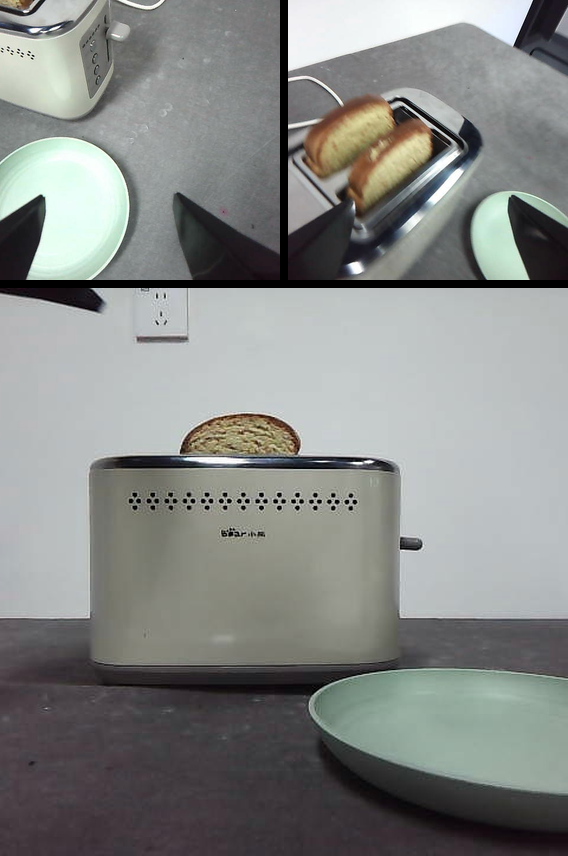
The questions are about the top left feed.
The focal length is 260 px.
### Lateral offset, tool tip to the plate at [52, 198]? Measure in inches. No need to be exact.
3 inches to the left.

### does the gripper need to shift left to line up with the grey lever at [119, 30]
No.

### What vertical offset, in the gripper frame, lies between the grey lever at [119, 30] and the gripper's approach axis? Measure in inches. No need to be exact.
3 inches up.

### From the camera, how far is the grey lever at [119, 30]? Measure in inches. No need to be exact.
14 inches.

